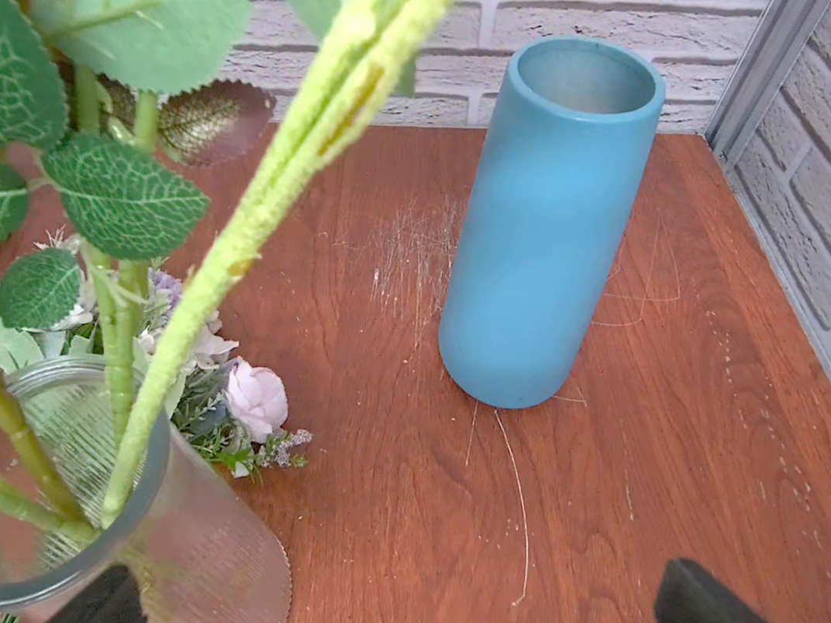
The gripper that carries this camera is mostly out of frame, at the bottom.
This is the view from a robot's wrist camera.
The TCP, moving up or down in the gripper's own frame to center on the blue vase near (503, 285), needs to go 1.6 inches down.
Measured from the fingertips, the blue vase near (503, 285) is 8.4 inches away.
